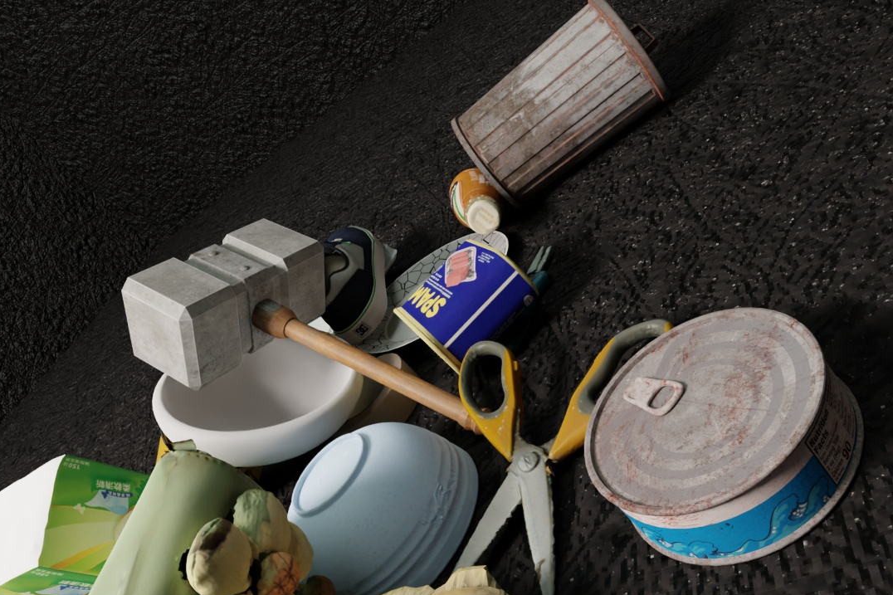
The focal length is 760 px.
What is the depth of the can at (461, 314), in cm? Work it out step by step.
Edge pixels: (441, 358), (547, 252)
Actual size ~ 12.6 cm
Size in pixels = sqrt((547 - 441)**2 + (358 - 252)**2) = 150 px
Distance = focal length * actual size / size in pixels = 760 * 12.6 / 150 = 63.8 cm
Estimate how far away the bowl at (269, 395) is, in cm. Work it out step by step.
Edge pixels: (166, 436), (362, 377)
Actual size ~ 18.0 cm
Size in pixels = sqrt((362 - 166)**2 + (436 - 377)**2) = 205 px
Distance = focal length * actual size / size in pixels = 760 * 18.0 / 205 = 66.7 cm
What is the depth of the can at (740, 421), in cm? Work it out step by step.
Edge pixels: (585, 436), (863, 436)
Actual size ~ 14.2 cm
Size in pixels = 863 - 585 = 278 px
Distance = focal length * actual size / size in pixels = 760 * 14.2 / 278 = 38.8 cm
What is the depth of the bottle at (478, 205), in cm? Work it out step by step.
Edge pixels: (475, 167), (475, 232)
Actual size ~ 7.0 cm
Size in pixels = 232 - 167 = 65 px
Distance = focal length * actual size / size in pixels = 760 * 7.0 / 65 = 81.8 cm
